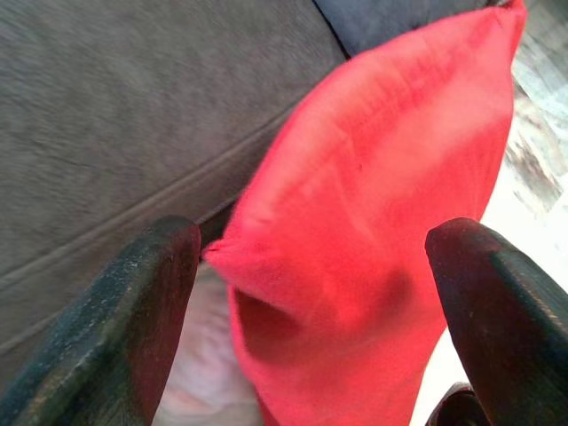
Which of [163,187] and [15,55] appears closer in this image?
[15,55]

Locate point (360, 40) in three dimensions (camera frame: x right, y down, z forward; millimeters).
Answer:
(57, -130, 275)

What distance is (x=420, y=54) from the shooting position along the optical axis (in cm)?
19.6

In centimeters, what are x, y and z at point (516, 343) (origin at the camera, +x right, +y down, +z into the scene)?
(4.1, 2.4, 6.4)

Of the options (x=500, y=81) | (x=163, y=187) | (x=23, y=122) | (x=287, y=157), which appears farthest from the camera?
(x=500, y=81)

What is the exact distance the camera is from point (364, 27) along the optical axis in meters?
0.269

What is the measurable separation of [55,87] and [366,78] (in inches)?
4.97

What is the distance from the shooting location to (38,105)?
0.143 metres

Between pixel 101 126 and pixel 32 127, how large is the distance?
0.084 ft

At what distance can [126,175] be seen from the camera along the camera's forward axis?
169 millimetres

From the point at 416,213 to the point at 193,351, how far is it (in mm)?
156

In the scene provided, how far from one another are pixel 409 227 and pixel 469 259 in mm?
52

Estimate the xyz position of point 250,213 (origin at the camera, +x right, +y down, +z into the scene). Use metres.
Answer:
(-0.008, 0.001, 0.080)

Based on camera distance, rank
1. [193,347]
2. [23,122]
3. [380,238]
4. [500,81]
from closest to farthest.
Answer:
[380,238], [23,122], [193,347], [500,81]

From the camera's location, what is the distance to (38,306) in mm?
163

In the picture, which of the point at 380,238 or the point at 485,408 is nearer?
the point at 485,408

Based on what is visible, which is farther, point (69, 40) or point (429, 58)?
point (429, 58)

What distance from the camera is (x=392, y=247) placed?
0.120 meters

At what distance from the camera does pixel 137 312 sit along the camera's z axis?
0.201 ft

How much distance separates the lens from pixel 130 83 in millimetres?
167

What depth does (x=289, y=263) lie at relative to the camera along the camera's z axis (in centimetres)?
8.2

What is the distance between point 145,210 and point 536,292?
166 mm

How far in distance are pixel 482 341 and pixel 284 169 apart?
58 mm
